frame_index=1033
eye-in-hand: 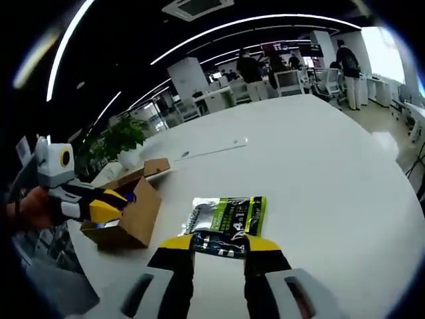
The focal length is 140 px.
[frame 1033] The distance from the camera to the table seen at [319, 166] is 0.25 meters.
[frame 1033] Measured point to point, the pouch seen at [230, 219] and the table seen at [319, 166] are 0.22 meters apart.
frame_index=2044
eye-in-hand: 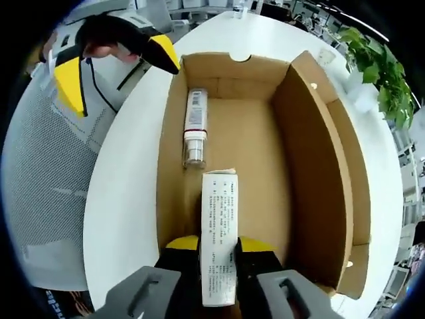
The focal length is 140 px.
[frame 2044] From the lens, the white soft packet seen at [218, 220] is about 0.10 meters away.
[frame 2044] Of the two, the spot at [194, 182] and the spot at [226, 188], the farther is the spot at [194, 182].
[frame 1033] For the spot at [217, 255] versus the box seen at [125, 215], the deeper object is the box seen at [125, 215].
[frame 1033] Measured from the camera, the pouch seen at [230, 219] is 0.24 meters away.
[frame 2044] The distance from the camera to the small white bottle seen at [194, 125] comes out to 0.16 meters.
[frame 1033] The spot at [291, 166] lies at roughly 0.29 meters from the camera.
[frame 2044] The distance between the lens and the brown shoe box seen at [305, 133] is 0.15 meters.
